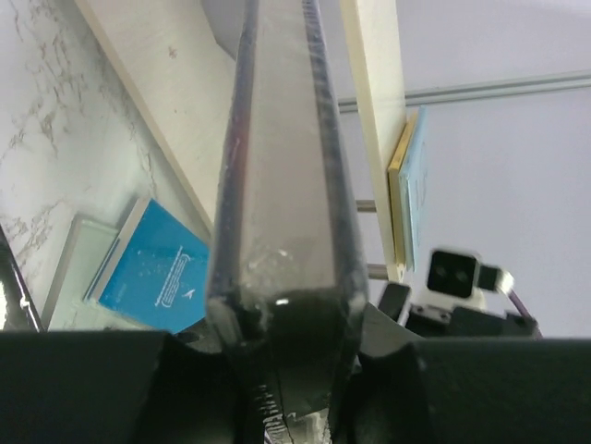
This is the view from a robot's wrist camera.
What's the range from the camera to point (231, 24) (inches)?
Around 26.2 inches.
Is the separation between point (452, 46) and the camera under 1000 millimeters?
yes
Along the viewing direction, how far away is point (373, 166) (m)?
Looks like 0.414 meters.
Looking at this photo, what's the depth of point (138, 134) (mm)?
The depth is 522 millimeters.
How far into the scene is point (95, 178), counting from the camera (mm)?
I'd say 462 millimeters.
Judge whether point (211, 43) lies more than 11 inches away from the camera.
yes
